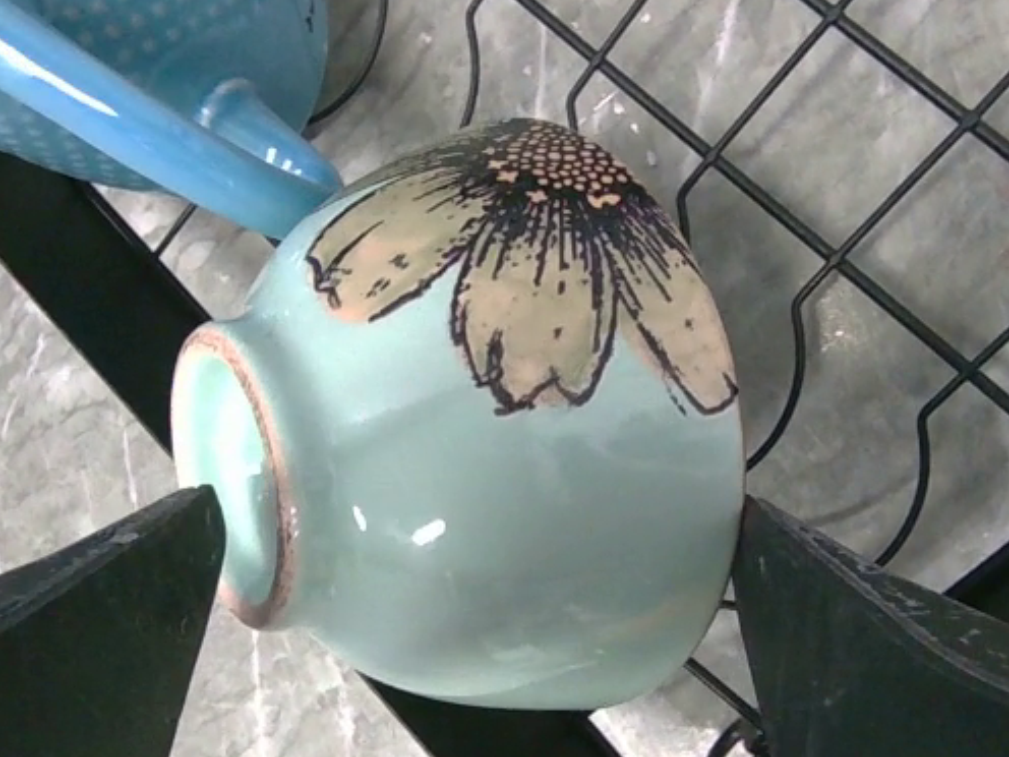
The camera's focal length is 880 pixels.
Prompt: Measuring horizontal pixel position from the image's left edge, is the mug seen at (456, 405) farther from that edge than the blue handle?
Response: yes

Prompt: Which word wrongly describes where the blue handle is relative to the mug, right or left?
Response: right

Prompt: Reading the picture downward from its upper edge, which comes last, the blue handle or the mug?
Response: the mug

